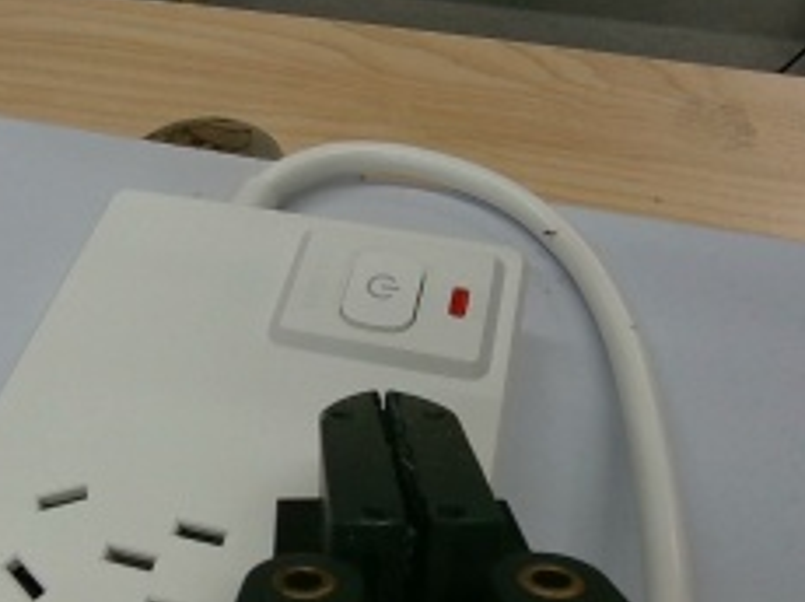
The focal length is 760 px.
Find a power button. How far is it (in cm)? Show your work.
Pixel: (383, 292)
Opposite edges: (346, 282), (418, 299)
Span in pixels = √((418 − 346)² + (299 − 282)²) = 74 px
True span ≈ 1.3 cm
Depth = focal length × true span ÷ span in pixels = 760 × 1.3 ÷ 74 = 13.4 cm
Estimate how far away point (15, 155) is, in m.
0.203
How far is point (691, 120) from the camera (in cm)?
23.3
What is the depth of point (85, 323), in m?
0.139
